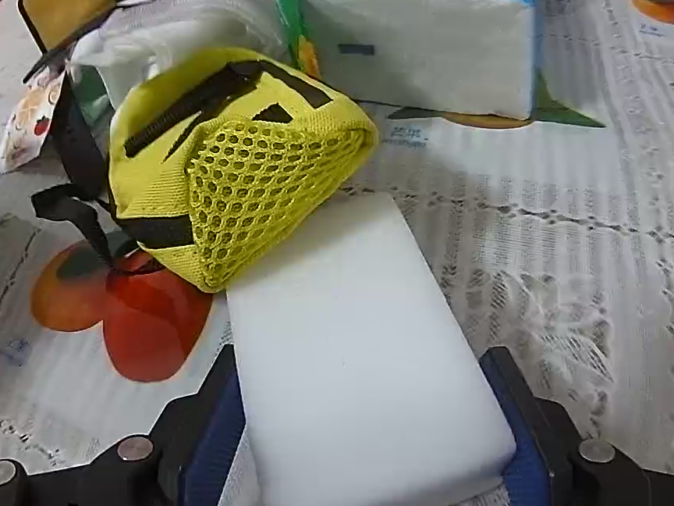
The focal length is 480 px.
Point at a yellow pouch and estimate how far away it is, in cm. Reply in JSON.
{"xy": [228, 147], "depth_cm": 11.2}
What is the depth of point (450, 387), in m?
0.09
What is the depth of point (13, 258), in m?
0.17
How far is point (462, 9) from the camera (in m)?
0.15
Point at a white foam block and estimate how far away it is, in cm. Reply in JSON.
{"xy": [375, 418], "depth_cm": 9.0}
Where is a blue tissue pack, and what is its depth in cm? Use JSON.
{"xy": [418, 13], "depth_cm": 15.8}
